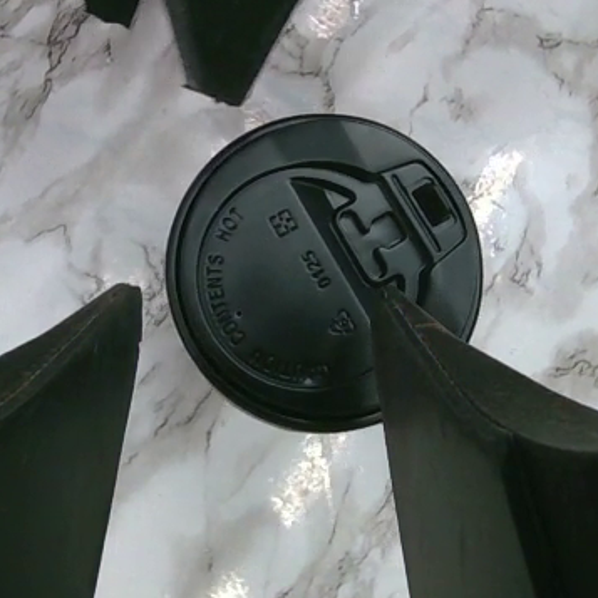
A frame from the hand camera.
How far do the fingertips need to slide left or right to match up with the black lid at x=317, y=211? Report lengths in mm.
Right: 16 millimetres
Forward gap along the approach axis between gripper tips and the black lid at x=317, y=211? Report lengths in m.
~0.034 metres
